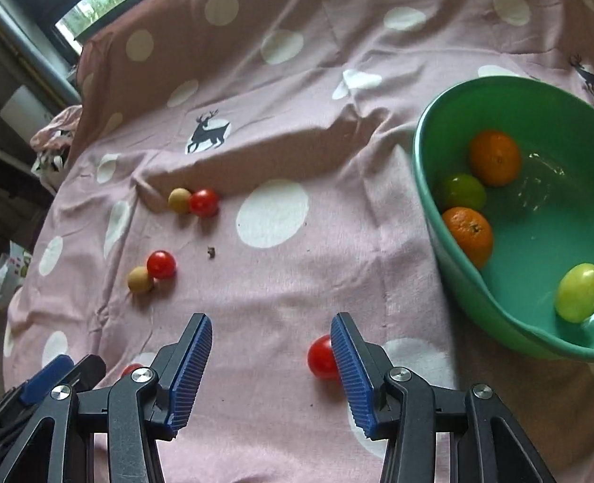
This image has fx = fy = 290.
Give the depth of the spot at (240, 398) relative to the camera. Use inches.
~7.0 in
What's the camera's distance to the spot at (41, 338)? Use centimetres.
~26.3 cm
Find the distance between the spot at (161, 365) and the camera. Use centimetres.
~7.9 cm
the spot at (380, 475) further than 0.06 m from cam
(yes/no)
yes
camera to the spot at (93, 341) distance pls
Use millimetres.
~205 mm
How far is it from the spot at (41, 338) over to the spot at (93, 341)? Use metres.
~0.174 m
